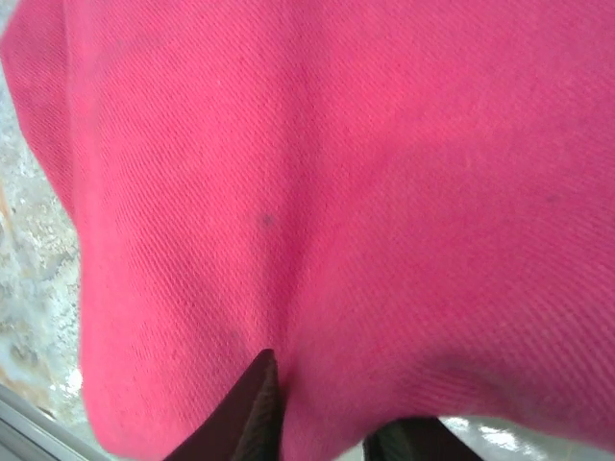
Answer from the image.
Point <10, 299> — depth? Around 20 cm.
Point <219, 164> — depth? Around 11 cm.
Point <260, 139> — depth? Around 11 cm.
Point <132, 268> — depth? Around 12 cm.
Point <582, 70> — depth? Around 9 cm.
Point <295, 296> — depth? Around 11 cm.
